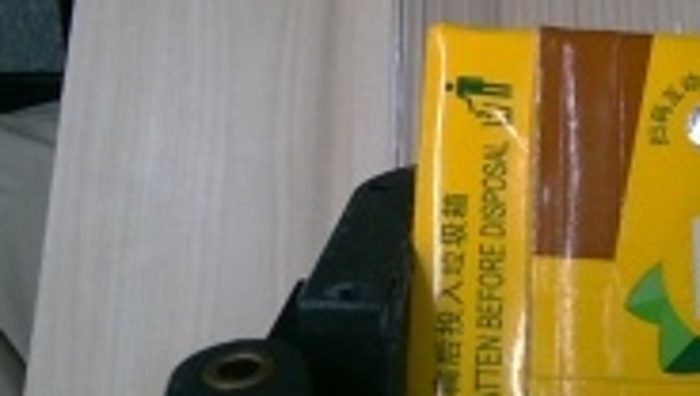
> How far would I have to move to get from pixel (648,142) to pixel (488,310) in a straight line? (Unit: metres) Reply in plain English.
Taking depth into account, pixel (648,142) and pixel (488,310) are 0.023 metres apart.
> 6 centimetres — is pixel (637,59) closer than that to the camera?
no
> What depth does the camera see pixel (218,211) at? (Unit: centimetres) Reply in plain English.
Relative to the camera, pixel (218,211) sits at a depth of 30.8 centimetres.
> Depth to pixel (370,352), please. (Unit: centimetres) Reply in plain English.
In camera coordinates, pixel (370,352) has a depth of 7.2 centimetres.
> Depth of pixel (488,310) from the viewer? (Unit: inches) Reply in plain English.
Pixel (488,310) sits 3.1 inches from the camera.
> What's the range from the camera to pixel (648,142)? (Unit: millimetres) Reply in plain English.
The range from the camera to pixel (648,142) is 79 millimetres.
